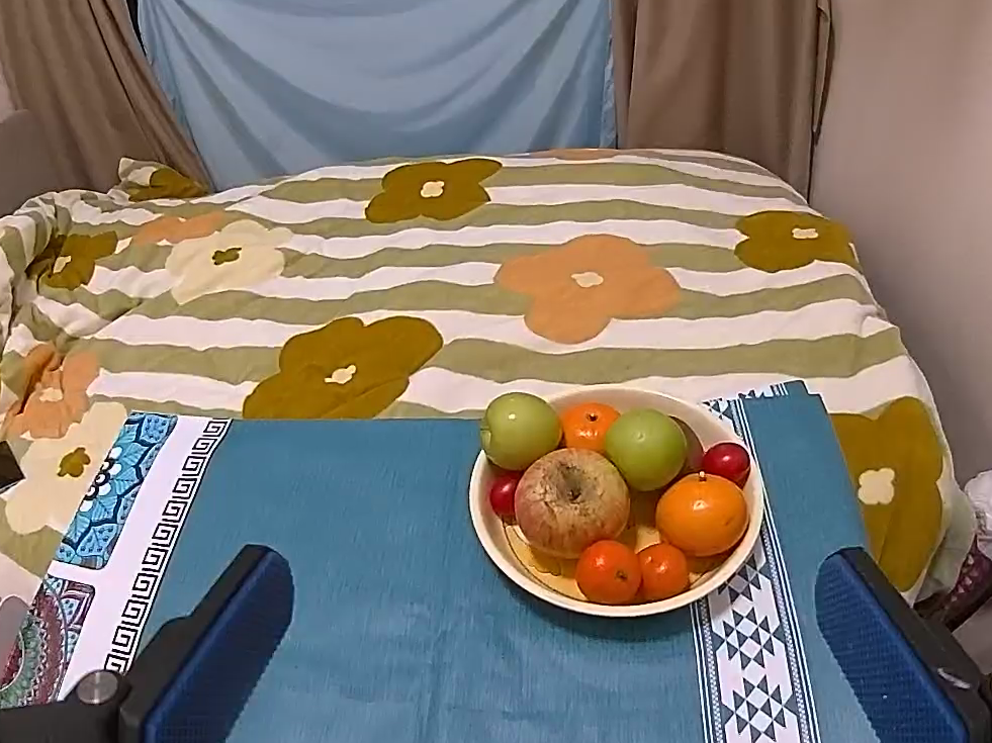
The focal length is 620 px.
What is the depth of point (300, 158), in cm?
159.9
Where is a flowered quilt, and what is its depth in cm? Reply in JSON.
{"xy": [448, 293], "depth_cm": 97.5}
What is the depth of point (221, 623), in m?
0.08
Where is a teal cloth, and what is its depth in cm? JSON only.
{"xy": [448, 697], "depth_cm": 34.0}
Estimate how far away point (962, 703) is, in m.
0.06
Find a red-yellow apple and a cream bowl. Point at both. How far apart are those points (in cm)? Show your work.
Red-yellow apple: at (570, 500), depth: about 37.5 cm
Cream bowl: at (726, 562), depth: about 38.0 cm
Gap across the image: about 11.1 cm
Depth gap = 38.0 - 37.5 = 0.5 cm
Distance = sqrt(gap across the image^2 + depth gap^2) = sqrt(11.1^2 + 0.5^2) = 11.1 cm
